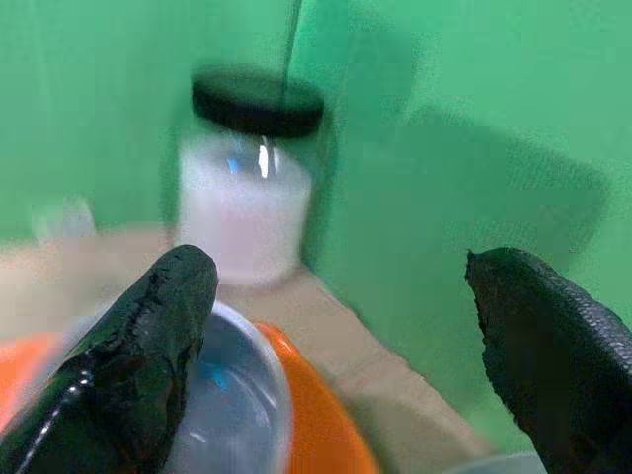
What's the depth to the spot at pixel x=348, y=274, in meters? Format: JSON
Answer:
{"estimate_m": 0.305}
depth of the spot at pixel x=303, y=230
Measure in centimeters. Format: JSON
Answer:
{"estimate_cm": 33.2}
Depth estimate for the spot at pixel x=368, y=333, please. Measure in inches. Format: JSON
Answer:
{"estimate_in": 11.8}
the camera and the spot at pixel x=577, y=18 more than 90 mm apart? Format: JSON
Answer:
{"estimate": true}
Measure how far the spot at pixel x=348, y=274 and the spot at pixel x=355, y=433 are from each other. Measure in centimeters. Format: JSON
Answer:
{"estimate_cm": 13.4}
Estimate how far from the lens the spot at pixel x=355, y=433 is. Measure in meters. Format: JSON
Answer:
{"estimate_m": 0.186}
